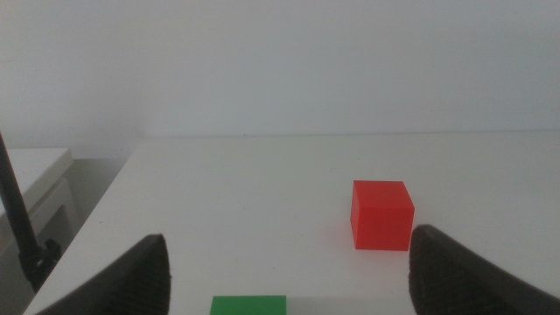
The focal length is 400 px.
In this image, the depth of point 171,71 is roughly 0.605 m.
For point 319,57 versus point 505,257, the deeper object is point 319,57.
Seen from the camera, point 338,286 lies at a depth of 0.356 m.
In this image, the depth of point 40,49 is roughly 0.587 m.
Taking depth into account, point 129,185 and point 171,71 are 0.187 m apart.
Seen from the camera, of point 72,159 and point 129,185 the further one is point 72,159.
